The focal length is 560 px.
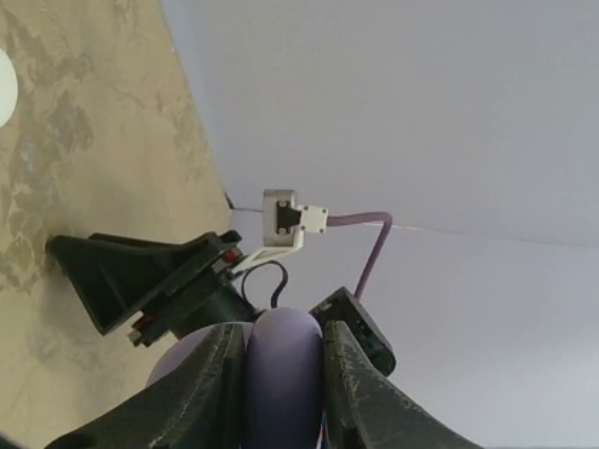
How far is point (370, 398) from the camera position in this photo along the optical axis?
91 mm

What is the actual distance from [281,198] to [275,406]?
0.279 m

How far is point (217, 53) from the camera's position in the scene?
2.159ft

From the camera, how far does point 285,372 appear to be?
0.424 ft

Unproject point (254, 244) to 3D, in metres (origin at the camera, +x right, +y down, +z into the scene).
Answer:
(-0.080, 0.036, 0.997)

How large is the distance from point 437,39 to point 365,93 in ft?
0.398

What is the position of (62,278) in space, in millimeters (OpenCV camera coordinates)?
(-181, 41, 424)

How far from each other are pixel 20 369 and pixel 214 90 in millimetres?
443

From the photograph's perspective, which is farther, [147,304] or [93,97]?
[93,97]

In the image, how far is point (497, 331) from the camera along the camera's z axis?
92.6cm

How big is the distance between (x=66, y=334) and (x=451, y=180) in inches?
23.77

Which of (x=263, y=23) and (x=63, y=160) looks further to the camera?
(x=263, y=23)

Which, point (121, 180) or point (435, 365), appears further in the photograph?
point (435, 365)

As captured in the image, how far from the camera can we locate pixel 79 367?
1.526 feet

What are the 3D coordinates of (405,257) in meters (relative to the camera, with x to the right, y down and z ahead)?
(0.189, 0.059, 0.983)

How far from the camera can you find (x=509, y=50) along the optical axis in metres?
0.596

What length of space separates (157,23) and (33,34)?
21.8cm

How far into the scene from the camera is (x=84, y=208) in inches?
17.69

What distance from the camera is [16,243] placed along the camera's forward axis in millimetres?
361

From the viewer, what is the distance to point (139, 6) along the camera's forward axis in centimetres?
51.2

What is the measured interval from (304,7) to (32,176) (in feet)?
1.105

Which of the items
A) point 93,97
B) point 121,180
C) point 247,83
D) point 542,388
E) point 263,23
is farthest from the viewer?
point 542,388

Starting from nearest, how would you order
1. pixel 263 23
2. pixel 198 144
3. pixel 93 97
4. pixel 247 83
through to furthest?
pixel 93 97 → pixel 263 23 → pixel 247 83 → pixel 198 144
